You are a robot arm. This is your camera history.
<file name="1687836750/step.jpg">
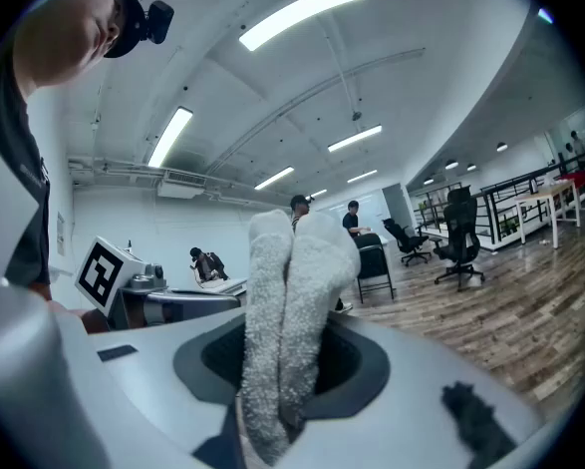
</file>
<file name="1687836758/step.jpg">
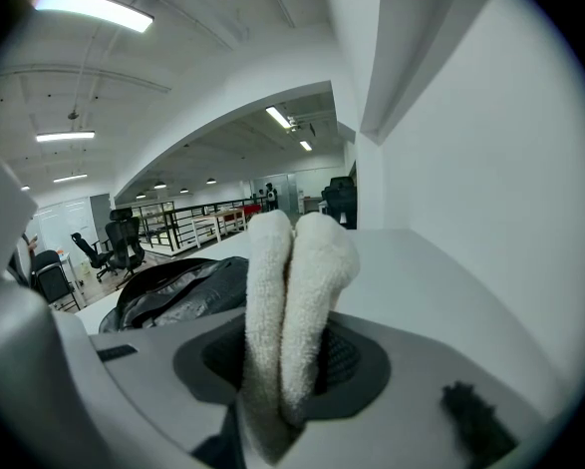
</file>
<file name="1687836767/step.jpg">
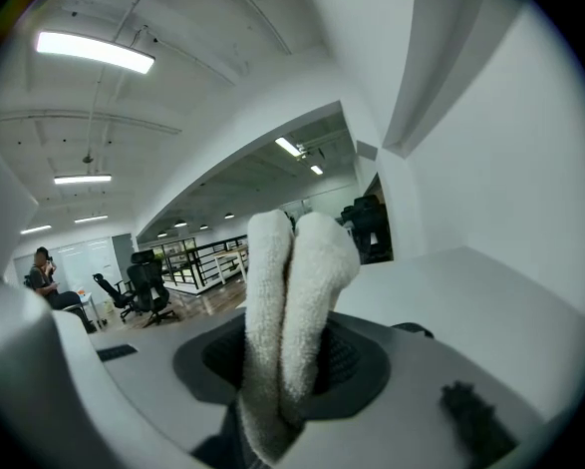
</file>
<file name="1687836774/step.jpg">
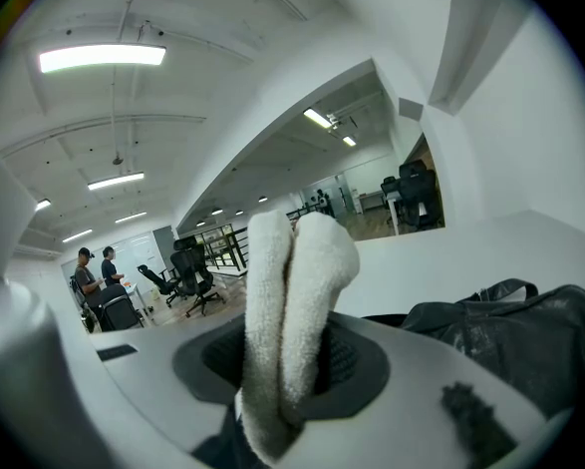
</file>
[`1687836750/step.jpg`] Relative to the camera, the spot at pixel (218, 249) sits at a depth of 3.84 m.
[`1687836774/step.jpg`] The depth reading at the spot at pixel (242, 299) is 2.09 m.
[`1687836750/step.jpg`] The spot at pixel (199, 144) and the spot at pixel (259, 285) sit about 3.54 m from each other.
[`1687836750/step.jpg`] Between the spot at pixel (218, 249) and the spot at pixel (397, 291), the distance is 4.09 m.
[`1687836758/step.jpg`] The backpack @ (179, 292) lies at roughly 0.18 m from the camera.
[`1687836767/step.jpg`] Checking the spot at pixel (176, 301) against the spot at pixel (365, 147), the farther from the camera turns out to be the spot at pixel (176, 301).
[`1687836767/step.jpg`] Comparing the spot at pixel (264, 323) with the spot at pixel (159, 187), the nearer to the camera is the spot at pixel (264, 323).
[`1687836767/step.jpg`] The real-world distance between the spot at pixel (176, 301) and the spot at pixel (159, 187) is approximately 2.78 m.
